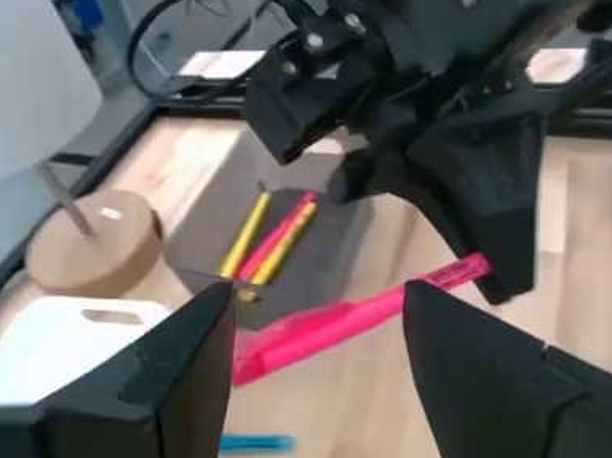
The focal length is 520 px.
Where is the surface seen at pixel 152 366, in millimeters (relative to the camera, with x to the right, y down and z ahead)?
(-20, 18, 68)

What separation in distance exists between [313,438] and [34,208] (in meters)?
2.17

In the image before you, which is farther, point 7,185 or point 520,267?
point 7,185

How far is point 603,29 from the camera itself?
17.9 centimetres

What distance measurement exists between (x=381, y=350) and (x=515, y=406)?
1.188ft

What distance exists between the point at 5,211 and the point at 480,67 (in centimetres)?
244.6

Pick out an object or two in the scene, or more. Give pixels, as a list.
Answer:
- held marker (352, 323)

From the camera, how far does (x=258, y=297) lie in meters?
0.42

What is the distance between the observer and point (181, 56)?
114.08 inches

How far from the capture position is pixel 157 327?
0.08 metres

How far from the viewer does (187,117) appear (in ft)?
2.40

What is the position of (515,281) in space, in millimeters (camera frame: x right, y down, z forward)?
(85, 22, 217)

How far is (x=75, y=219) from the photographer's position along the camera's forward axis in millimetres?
520

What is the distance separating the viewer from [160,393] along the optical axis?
61 millimetres

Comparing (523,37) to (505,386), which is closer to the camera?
(505,386)

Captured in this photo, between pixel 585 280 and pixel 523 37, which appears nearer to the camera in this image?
pixel 523 37

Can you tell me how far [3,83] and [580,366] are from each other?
1.339ft

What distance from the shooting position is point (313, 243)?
0.51 metres
